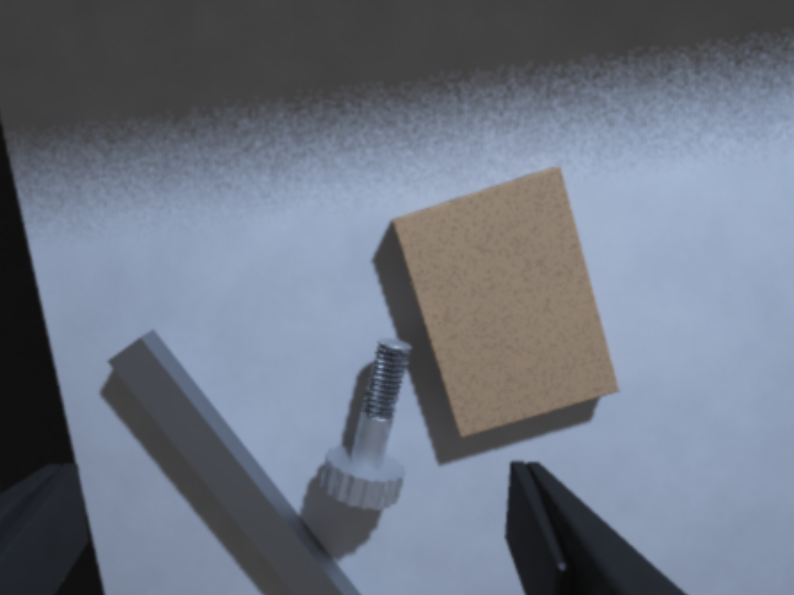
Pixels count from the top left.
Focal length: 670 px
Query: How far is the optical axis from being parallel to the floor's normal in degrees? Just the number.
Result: 9
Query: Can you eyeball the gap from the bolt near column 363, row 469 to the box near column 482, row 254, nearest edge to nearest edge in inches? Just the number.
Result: 0.4
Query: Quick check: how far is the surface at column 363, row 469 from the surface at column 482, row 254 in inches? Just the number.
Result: 5.5
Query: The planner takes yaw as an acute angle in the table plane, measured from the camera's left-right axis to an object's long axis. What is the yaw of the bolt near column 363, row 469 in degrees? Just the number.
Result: 77
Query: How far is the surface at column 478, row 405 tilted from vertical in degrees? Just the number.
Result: 90
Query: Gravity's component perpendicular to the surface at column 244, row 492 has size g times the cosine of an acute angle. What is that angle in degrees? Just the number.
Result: 0
